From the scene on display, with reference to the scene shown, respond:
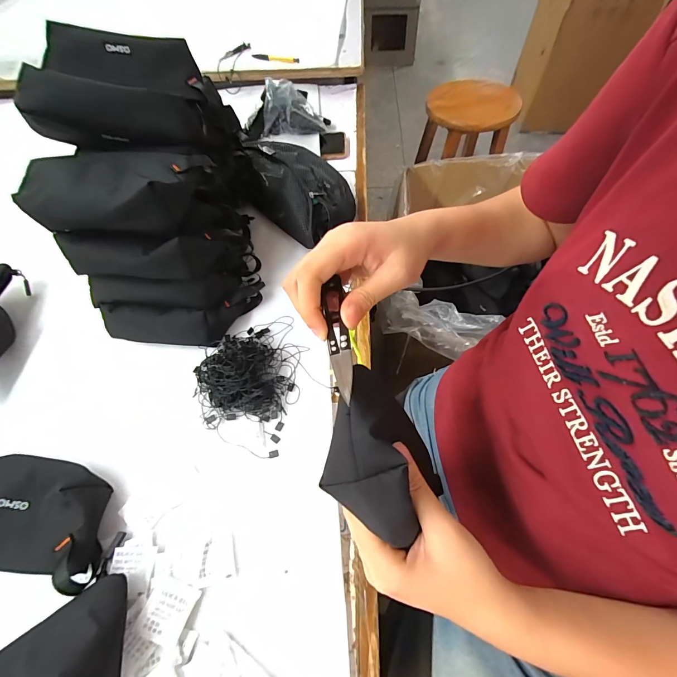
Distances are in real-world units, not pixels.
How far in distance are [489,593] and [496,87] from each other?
1.390 meters

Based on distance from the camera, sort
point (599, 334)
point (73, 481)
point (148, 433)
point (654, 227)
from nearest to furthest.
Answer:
point (654, 227), point (599, 334), point (73, 481), point (148, 433)

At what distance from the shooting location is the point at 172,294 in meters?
0.418

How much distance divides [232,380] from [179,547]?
0.563ft

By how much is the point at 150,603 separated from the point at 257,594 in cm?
9.4

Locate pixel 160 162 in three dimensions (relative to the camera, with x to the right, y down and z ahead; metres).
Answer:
(-0.198, -0.197, 0.372)

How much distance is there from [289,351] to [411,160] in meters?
1.875

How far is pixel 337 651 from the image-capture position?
0.957 ft

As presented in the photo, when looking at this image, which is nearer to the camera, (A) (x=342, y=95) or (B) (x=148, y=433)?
(B) (x=148, y=433)

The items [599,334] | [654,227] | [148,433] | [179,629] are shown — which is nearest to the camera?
[654,227]

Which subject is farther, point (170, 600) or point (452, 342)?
point (452, 342)

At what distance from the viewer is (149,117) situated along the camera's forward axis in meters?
0.376

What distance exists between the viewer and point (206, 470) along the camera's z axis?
1.190 ft

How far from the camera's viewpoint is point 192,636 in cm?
29.8

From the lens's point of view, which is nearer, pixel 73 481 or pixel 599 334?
pixel 599 334

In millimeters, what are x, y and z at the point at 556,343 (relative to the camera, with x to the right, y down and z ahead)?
(159, 4, 243)

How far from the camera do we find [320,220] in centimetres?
50.8

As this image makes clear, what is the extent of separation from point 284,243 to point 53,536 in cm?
44.8

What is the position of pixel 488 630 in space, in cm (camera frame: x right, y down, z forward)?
(9.2, 17.9, 20.4)

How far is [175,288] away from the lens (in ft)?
1.356

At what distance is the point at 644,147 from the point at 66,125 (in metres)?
0.520

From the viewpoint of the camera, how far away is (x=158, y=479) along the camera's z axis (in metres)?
0.370

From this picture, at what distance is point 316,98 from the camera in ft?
2.581
